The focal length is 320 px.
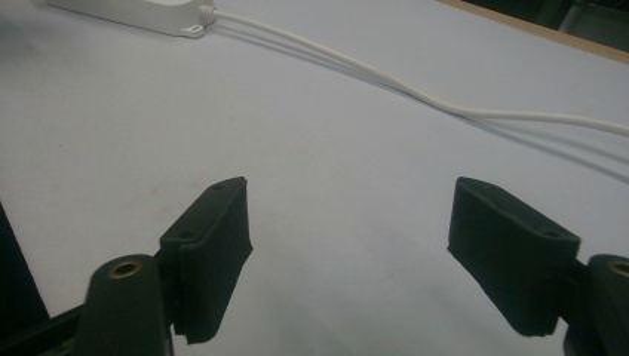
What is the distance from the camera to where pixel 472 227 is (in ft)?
0.30

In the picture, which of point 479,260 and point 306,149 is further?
point 306,149

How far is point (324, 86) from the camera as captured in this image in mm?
282

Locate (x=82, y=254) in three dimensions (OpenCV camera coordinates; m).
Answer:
(-0.116, 0.039, 0.160)

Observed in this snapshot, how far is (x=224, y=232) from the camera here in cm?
7.7

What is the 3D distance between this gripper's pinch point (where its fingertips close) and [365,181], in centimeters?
9.6

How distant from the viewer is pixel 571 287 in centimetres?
6.9

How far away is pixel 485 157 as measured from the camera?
8.98 inches

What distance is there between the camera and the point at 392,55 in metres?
0.33

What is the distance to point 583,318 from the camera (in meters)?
0.07

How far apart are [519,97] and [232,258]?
0.998 feet

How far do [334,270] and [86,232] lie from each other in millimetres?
132

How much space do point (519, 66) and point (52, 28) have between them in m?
0.48

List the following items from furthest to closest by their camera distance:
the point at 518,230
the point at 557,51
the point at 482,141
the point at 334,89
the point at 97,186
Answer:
the point at 557,51 → the point at 334,89 → the point at 482,141 → the point at 97,186 → the point at 518,230

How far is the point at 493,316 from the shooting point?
5.88 inches

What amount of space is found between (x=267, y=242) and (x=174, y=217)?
0.06m

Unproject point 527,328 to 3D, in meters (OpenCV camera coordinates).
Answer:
(0.051, 0.036, 0.076)

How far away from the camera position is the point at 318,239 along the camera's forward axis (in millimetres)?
174

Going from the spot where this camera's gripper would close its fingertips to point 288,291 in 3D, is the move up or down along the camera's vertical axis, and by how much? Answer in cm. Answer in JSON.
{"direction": "down", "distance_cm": 4.7}

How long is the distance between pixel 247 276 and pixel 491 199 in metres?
0.12

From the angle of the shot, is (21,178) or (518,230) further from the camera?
(21,178)

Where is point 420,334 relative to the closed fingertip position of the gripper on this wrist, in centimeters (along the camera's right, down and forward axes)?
(3.9, 6.3, 3.0)

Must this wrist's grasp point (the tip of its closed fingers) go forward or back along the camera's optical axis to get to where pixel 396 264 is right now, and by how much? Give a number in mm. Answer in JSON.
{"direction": "forward", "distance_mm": 53}

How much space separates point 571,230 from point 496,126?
9.9cm

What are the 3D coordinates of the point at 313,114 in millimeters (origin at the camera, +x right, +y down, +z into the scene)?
(0, -49, 252)

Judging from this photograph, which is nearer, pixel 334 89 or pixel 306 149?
pixel 306 149

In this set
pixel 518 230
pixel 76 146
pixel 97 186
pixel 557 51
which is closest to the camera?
pixel 518 230
